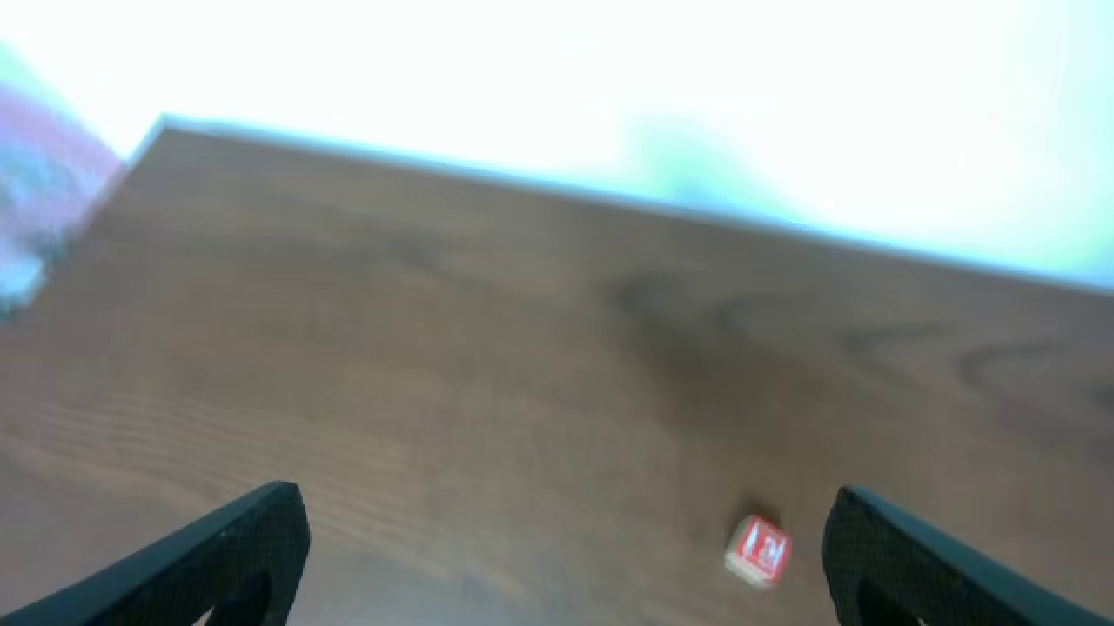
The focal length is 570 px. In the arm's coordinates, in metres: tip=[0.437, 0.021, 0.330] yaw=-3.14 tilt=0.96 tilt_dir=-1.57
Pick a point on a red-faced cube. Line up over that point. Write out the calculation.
Red-faced cube: pixel (759, 548)
Going straight down, the gripper lands at: (556, 596)
Error right in the image ≈ 0.135 m
Error up in the image ≈ 0.028 m
Image right, in the arm's axes = (cos(yaw), sin(yaw)) = (cos(-3.14), sin(-3.14)) = (-1.000, -0.002)
Image up, in the arm's axes = (-sin(yaw), cos(yaw)) = (0.002, -1.000)
Move = error right × image right + error up × image up = 0.135 × (-1.000, -0.002) + 0.028 × (0.002, -1.000) = (-0.135, -0.028) m
New position = tip + move = (0.437, 0.021) + (-0.135, -0.028) = (0.302, -0.007) m
Distance to move = √((-0.135)² + (-0.028)²) = 0.138 m
Lined up to begin with (within 0.02 m)? 0.138 ≥ 0.02, so no
